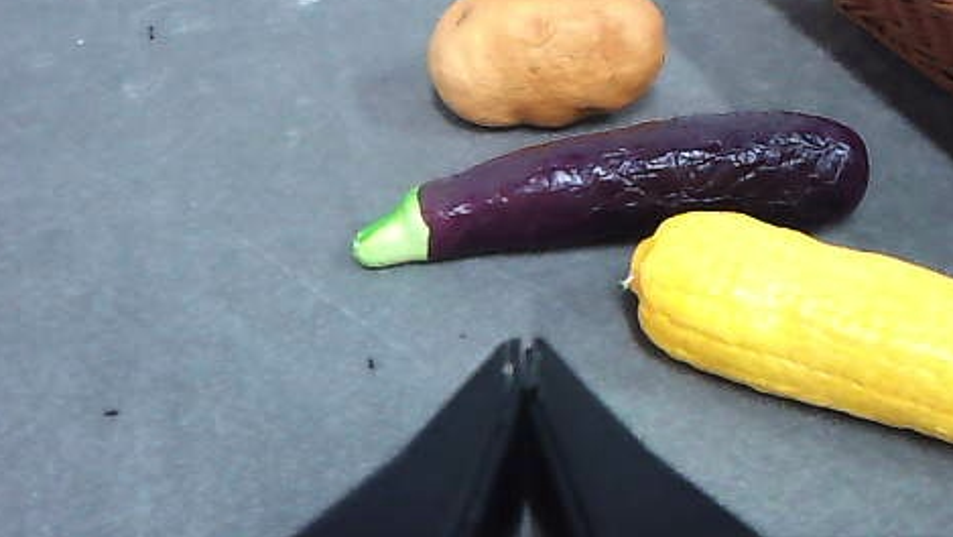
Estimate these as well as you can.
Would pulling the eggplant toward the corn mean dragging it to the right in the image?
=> yes
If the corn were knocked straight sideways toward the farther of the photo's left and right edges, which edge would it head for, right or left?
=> left
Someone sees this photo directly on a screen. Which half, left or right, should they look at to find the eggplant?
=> right
